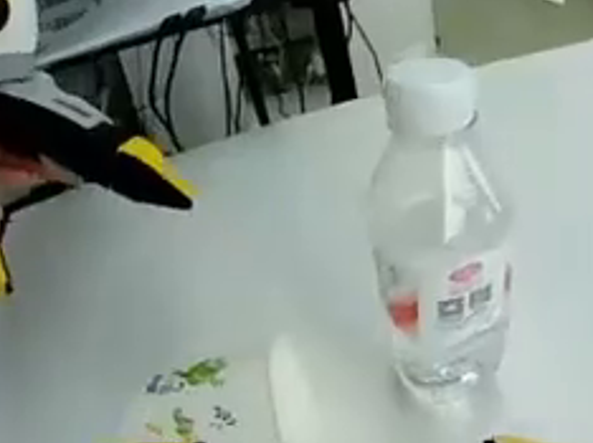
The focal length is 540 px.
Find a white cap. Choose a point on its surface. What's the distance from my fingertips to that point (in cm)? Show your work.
Where the fingertips would meet: pixel (378, 419), depth ~ 12.8 cm
White cap: pixel (432, 94), depth ~ 17.1 cm
Forward = object depth - fingertip depth = 17.1 - 12.8 = 4.3 cm
Right of the fingertips ~ 2.1 cm
Down from the fingertips ~ -9.0 cm
Total distance = sqrt(forward**2 + right**2 + down**2) = sqrt(4.3**2 + 2.1**2 + (-9.0)**2) = 10.2 cm
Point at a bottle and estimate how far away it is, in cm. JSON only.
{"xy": [442, 218], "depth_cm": 18.8}
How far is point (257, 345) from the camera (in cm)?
31.7
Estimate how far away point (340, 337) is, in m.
0.31
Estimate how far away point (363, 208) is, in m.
0.41
